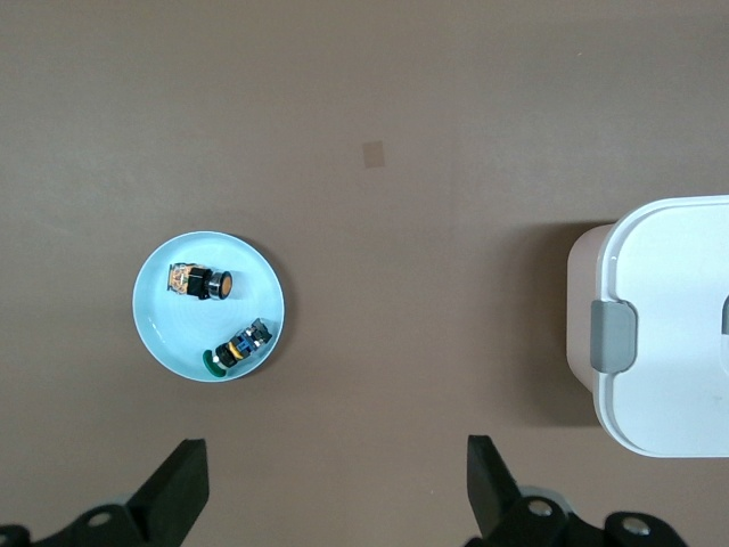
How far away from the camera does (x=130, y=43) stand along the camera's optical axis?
518 mm

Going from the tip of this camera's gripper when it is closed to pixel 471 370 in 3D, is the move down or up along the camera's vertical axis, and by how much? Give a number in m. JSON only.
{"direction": "down", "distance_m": 0.053}

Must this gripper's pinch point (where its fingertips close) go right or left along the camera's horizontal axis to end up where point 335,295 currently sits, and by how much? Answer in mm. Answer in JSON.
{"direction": "left", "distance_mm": 30}

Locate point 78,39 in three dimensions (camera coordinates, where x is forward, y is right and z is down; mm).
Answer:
(519, -344, -283)

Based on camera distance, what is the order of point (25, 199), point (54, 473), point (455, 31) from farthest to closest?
point (54, 473), point (25, 199), point (455, 31)

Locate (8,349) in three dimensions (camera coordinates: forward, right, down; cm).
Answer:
(56.3, -46.3, 9.1)

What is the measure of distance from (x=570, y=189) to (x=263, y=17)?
41.3 centimetres

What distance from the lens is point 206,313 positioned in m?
0.550

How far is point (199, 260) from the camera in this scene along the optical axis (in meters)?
0.541

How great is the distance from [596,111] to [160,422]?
0.661m

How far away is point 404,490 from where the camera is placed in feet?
1.868

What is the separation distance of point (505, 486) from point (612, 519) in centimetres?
2.5

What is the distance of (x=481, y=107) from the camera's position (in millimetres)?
514

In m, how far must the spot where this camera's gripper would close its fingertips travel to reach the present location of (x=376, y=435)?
0.422

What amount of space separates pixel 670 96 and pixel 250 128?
0.493m

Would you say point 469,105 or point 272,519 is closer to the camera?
point 469,105

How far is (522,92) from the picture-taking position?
1.678ft

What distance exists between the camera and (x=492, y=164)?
52.1 centimetres

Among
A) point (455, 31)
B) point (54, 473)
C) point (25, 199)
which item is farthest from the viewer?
point (54, 473)

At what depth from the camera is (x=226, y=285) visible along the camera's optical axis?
20.74 inches

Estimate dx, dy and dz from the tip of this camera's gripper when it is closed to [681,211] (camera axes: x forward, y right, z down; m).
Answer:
(0.207, 0.276, -0.119)

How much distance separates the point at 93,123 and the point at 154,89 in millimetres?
86

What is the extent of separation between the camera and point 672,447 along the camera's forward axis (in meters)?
0.401

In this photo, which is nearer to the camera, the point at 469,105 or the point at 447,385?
the point at 469,105

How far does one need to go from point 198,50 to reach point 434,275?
38.6 centimetres

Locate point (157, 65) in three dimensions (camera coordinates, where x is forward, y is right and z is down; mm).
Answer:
(519, -249, -253)
